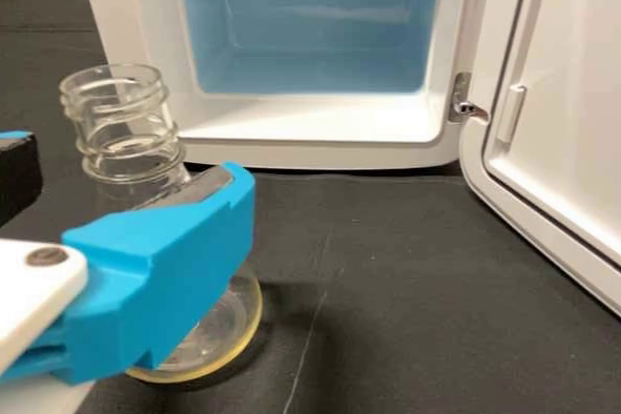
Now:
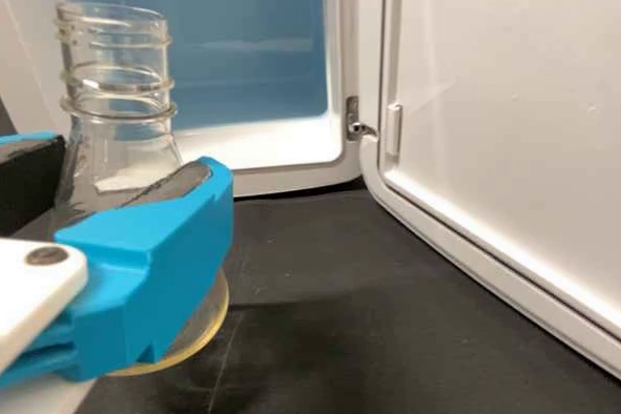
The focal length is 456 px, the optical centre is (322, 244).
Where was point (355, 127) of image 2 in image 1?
[462, 107]
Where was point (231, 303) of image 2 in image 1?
[314, 280]
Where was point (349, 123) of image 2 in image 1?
[455, 102]
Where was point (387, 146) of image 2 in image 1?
[498, 131]
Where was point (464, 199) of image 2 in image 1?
[589, 198]
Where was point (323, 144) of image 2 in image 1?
[417, 123]
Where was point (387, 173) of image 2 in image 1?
[492, 161]
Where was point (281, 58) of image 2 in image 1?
[373, 28]
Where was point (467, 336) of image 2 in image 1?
[574, 350]
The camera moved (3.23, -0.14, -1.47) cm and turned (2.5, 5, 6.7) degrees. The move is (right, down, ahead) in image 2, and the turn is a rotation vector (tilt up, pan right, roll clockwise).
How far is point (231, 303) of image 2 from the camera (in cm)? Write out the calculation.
Match in image 1: (314, 280)
Lens distortion: small
With the camera's turn undone = (314, 280) rotated by (-2.5, -5, -6.7) degrees = (279, 303)
Parallax in x = 279 − 231 = 48 px
Pixels from centre = 279 − 322 = -43 px
Depth = (focal length × move right − pixels from centre × move ahead) / parallax = (456 × 3.23 − (-43) × (-1.47)) / 48 = (1472.88 − 63.21) / 48 = 1409.67 / 48 = 29.4 cm
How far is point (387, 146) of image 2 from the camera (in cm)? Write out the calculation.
Match in image 1: (498, 131)
Lens distortion: small
With the camera's turn undone = (498, 131) rotated by (-2.5, -5, -6.7) degrees = (440, 138)
Parallax in x = 440 − 387 = 53 px
Pixels from centre = 440 − 322 = 118 px
Depth = (focal length × move right − pixels from centre × move ahead) / parallax = (456 × 3.23 − 118 × (-1.47)) / 53 = (1472.88 − (-173.46)) / 53 = 1646.34 / 53 = 31.1 cm
